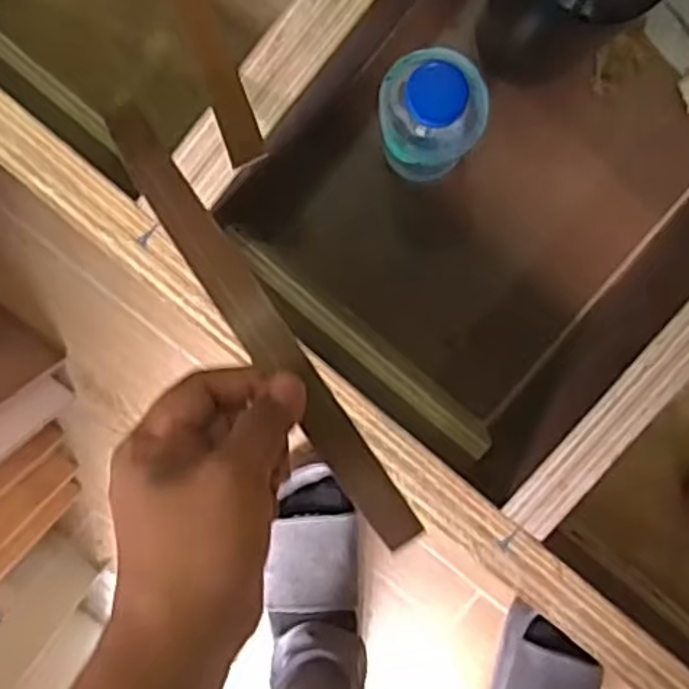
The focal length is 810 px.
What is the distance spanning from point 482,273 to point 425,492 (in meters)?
0.20

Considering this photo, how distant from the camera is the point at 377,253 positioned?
646 mm

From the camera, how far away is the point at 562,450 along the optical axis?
511 mm

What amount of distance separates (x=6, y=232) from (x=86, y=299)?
0.10 metres

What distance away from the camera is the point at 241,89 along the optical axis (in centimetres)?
48.2

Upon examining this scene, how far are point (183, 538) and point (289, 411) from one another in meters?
0.07

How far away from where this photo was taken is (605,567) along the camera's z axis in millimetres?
616

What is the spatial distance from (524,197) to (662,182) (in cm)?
10.7

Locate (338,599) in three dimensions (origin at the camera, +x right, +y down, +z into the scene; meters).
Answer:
(-0.005, 0.259, 0.819)

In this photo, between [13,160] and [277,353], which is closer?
[277,353]

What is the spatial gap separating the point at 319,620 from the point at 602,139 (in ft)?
1.73

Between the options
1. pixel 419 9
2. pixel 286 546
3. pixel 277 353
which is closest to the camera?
pixel 277 353

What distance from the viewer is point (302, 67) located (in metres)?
0.48

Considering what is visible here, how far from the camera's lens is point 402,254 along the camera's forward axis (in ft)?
2.12

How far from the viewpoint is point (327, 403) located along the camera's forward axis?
379mm

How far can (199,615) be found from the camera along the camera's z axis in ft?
1.04

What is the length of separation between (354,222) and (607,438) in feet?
0.85

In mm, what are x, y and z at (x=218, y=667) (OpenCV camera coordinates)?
(-51, 130, 327)

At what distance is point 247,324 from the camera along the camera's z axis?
376 mm

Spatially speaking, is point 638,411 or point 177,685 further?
point 638,411

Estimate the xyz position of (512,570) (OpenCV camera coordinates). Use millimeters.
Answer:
(110, 148, 521)

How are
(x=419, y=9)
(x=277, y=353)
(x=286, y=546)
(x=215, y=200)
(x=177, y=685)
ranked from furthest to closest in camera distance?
(x=286, y=546) → (x=419, y=9) → (x=215, y=200) → (x=277, y=353) → (x=177, y=685)
